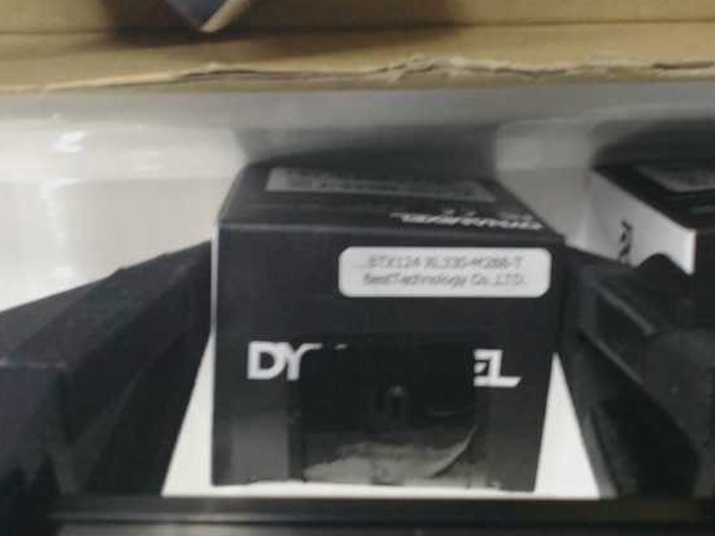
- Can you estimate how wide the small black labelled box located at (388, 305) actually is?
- 57 millimeters
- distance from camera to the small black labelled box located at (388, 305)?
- 136 millimeters
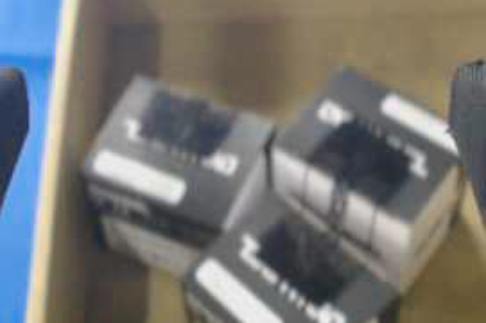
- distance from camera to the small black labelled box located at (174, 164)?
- 419 millimeters
